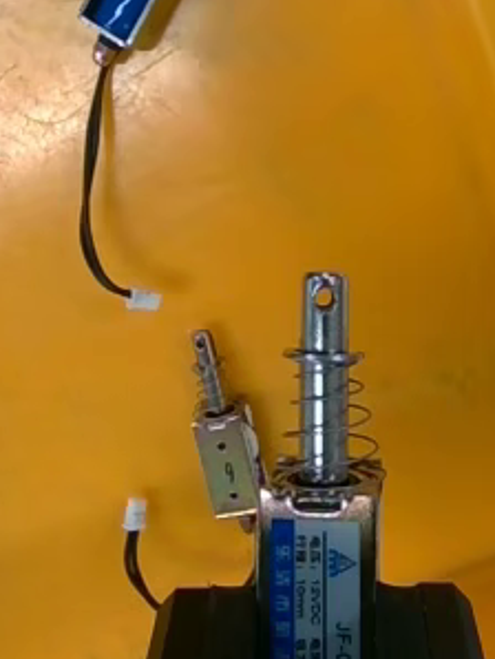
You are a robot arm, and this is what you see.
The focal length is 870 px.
(1) Please estimate how far the spot at (365, 509) lies from the spot at (308, 611). Give it in centimetres.
Solution: 1.2
(2) Compute the norm of the vector from the spot at (171, 326) to the spot at (356, 423). Give it in centimetres.
Solution: 6.0
(3) Between the spot at (173, 71) and the spot at (197, 304), how far is it? Give it in centimetres.
Solution: 6.4
(4) what is distance of the spot at (308, 611) to the camera
Give it in centimetres.
Solution: 10.0
(5) Tell me how far into the scene the spot at (171, 326) sits, measured from the camera. Give it in centimetres.
Solution: 24.8
